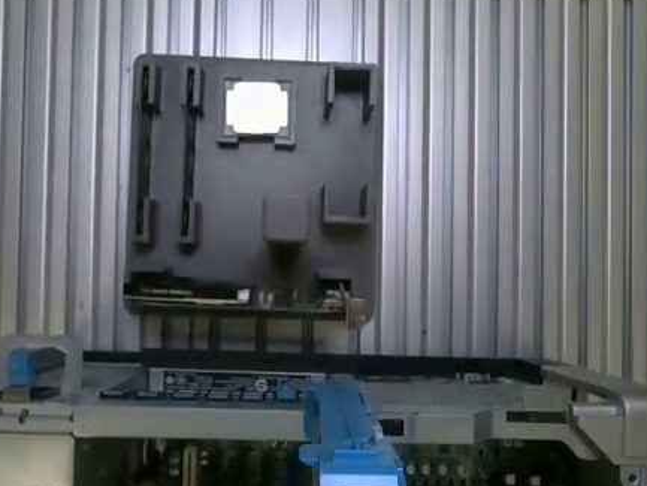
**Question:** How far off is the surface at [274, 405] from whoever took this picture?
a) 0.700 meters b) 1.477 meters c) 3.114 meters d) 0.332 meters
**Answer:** d

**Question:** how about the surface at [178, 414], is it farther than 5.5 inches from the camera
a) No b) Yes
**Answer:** b

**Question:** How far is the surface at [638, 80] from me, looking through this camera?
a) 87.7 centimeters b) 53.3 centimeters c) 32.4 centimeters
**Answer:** b

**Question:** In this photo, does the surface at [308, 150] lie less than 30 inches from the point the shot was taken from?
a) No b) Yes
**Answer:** b

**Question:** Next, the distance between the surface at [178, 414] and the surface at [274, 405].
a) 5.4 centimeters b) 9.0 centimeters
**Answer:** a

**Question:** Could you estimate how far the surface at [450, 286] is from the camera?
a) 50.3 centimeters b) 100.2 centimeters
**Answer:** a

